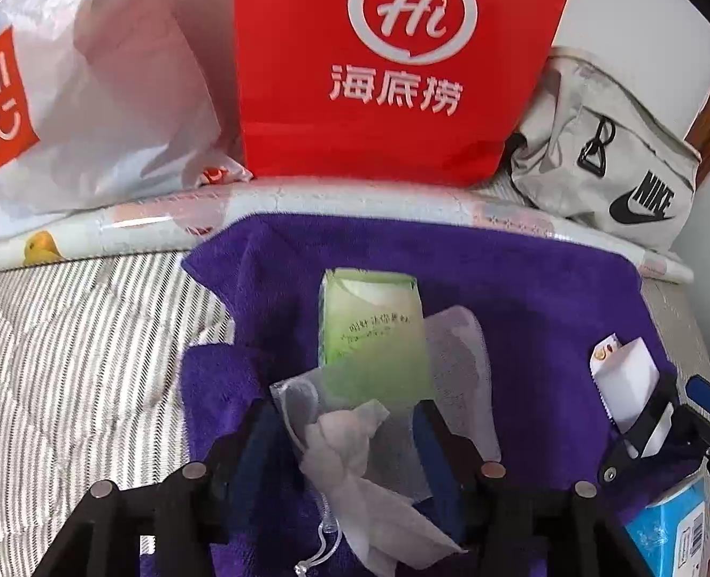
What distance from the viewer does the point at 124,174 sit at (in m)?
0.171

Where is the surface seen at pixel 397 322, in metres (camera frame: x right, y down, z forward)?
(0.021, 0.017, 0.164)

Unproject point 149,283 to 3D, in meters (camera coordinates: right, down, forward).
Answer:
(-0.138, -0.006, 0.190)

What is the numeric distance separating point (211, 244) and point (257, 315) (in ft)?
0.191

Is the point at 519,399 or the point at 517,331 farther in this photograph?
the point at 517,331

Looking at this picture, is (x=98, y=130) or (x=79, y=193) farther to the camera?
(x=79, y=193)

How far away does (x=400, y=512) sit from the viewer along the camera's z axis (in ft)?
0.362

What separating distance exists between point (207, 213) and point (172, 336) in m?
0.078

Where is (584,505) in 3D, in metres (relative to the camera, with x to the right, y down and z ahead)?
(0.057, 0.050, 0.051)

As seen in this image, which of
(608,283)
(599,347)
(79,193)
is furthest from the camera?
(608,283)

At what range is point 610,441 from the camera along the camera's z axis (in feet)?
0.550

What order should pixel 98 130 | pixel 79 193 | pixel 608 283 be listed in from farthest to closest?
pixel 608 283
pixel 79 193
pixel 98 130

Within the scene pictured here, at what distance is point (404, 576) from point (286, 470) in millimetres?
81

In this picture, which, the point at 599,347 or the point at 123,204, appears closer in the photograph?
the point at 123,204

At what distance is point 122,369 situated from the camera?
0.509 ft

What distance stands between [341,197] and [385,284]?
6.8cm

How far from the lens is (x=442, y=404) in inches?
5.77

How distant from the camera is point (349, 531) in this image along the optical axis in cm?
10.8

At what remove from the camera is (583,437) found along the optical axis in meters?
0.169

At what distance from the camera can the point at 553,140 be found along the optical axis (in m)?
0.253

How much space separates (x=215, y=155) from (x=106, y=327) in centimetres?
15.6

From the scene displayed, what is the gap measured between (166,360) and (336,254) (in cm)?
11.8

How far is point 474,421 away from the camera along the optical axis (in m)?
0.151
